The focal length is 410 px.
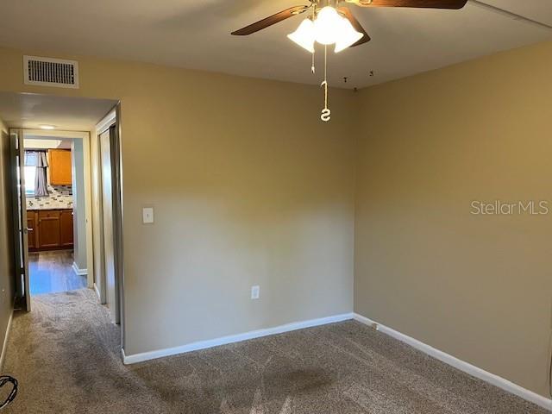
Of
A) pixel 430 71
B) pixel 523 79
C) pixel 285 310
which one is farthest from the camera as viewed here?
pixel 285 310

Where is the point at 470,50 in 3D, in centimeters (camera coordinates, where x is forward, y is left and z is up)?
(262, -126, 101)

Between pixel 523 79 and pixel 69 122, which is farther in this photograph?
pixel 69 122

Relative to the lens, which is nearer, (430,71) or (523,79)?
(523,79)

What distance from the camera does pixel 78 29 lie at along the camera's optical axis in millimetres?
2260

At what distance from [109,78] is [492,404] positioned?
3343mm

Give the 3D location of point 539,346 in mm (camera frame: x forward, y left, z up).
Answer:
(2539, -1652, -873)

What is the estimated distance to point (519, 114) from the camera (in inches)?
102

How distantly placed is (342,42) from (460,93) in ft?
5.31

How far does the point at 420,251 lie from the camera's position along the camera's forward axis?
3305 mm

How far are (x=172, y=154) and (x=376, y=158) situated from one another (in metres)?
1.82

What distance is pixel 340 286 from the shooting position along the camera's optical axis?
4.00 m

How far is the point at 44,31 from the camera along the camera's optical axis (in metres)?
2.28

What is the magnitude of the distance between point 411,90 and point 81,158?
14.9ft

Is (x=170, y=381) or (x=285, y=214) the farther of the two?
(x=285, y=214)

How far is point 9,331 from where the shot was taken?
3.68 meters

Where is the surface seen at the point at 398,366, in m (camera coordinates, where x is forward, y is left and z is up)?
(3.04, -0.92, -1.20)

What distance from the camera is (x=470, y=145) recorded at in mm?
2887

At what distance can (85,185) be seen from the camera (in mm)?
5078

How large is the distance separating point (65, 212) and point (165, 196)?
578cm

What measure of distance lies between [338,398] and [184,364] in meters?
1.20

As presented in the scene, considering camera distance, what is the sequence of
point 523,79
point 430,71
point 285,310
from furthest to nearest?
point 285,310 → point 430,71 → point 523,79

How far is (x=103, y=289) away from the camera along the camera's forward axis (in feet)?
14.8
